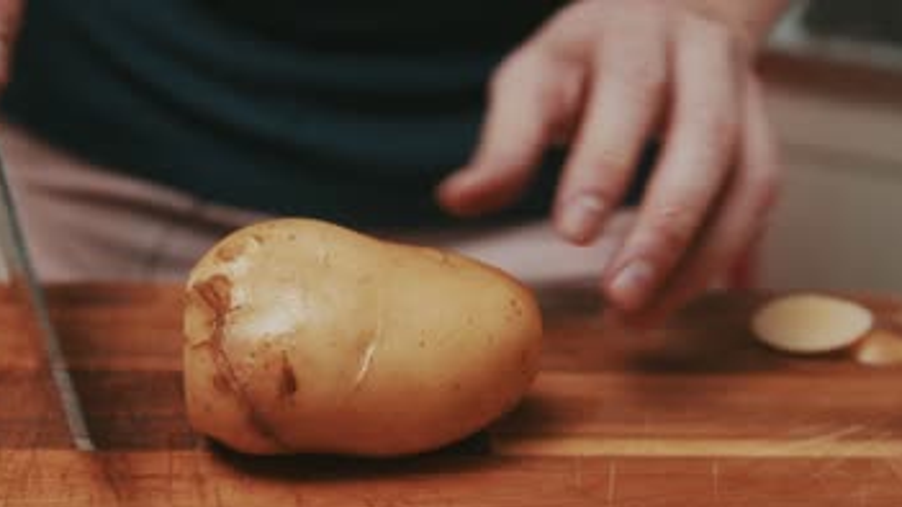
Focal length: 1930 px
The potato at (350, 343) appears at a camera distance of 532 mm.
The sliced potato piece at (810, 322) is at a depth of 647 mm.
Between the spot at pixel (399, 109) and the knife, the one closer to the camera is the knife.
